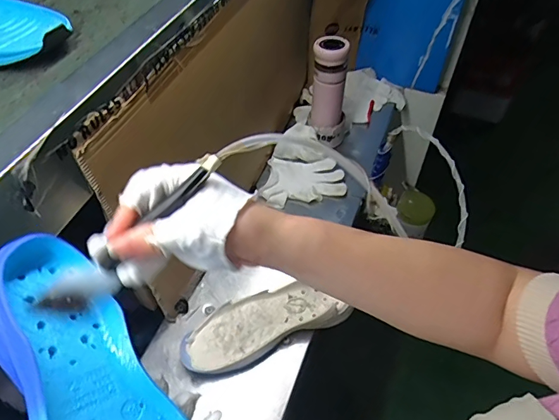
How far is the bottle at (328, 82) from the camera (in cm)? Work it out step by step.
Opposite edges: (331, 35), (328, 128)
Actual size ≈ 19.3 cm
Apparent size = √((331 − 328)² + (128 − 35)²) = 93 px
Focal length ≈ 440 px
Depth = focal length × actual size / apparent size = 440 × 19.3 / 93 = 91.3 cm
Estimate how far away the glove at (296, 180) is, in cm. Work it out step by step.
Opposite edges: (257, 190), (346, 192)
Actual size ≈ 18.7 cm
Apparent size = √((346 − 257)² + (192 − 190)²) = 89 px
Depth = focal length × actual size / apparent size = 440 × 18.7 / 89 = 92.4 cm
